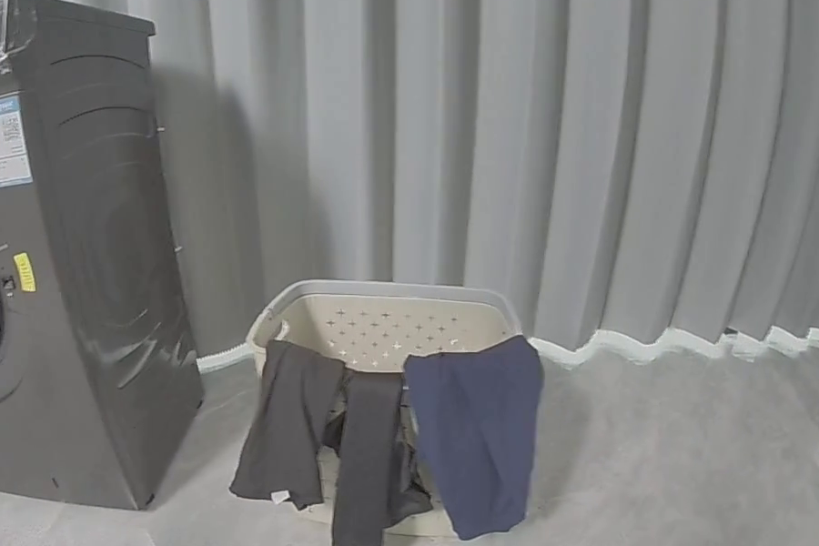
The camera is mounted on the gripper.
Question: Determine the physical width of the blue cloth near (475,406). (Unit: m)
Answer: Around 0.153 metres.

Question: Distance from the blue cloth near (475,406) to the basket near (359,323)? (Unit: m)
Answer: Around 0.343 metres.

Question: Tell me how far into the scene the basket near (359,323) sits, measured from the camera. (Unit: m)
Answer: Around 0.858 metres.

